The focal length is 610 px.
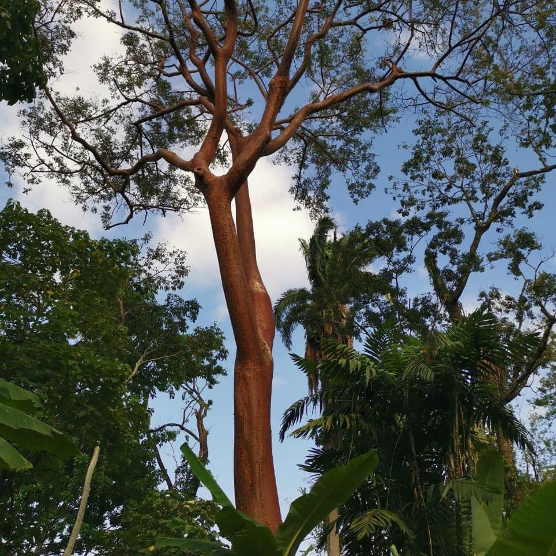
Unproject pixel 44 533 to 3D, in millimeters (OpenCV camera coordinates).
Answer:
(-5726, 6281, 14938)

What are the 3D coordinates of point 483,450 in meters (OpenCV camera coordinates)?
(2.55, 2.14, 7.55)

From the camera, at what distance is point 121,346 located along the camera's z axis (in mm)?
13492

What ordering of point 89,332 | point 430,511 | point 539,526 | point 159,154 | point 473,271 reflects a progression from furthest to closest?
point 473,271
point 89,332
point 159,154
point 430,511
point 539,526

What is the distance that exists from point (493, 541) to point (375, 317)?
1213 centimetres

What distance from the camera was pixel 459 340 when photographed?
6586 mm

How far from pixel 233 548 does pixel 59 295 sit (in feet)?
26.7

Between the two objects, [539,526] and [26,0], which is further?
[26,0]

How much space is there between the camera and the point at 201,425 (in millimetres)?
18953

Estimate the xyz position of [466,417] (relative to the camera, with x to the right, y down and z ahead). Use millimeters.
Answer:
(2034, 1509, 6562)

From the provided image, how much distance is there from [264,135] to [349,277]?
37.6 ft

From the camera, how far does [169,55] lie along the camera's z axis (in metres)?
12.1

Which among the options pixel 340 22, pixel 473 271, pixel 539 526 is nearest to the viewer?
pixel 539 526

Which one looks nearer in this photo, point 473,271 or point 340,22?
point 340,22

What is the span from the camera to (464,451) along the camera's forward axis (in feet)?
21.2

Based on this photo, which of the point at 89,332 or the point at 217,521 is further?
the point at 89,332

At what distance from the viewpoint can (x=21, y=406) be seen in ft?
16.8

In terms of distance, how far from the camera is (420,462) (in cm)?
684

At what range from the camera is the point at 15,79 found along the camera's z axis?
600 cm

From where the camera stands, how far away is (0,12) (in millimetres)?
5617

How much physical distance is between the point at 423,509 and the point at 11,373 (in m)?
7.00

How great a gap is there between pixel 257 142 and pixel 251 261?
51.5 inches

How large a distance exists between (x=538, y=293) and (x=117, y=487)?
40.7 feet
